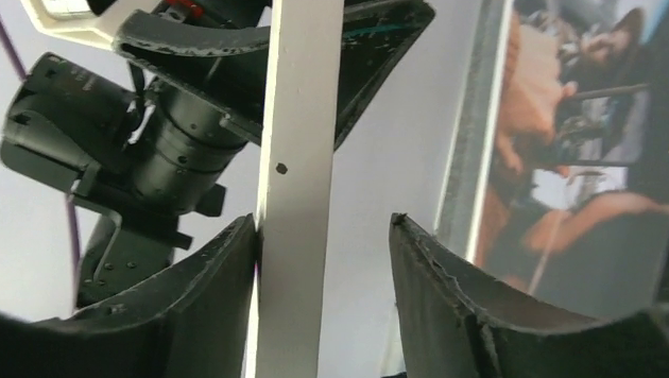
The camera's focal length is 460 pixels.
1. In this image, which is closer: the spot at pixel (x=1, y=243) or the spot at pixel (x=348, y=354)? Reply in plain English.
Of the spot at pixel (x=1, y=243) and the spot at pixel (x=348, y=354), the lower depth value goes to the spot at pixel (x=1, y=243).
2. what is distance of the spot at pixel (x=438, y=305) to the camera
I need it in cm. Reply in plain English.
The estimated depth of the spot at pixel (x=438, y=305) from the camera is 8.6 cm.
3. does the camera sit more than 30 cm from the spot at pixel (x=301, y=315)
No.
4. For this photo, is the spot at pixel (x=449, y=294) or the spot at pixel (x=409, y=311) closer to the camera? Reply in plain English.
Of the spot at pixel (x=409, y=311) and the spot at pixel (x=449, y=294), the one nearer the lens is the spot at pixel (x=449, y=294).
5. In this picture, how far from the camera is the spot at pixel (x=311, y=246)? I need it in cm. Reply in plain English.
The spot at pixel (x=311, y=246) is at a depth of 12.6 cm.
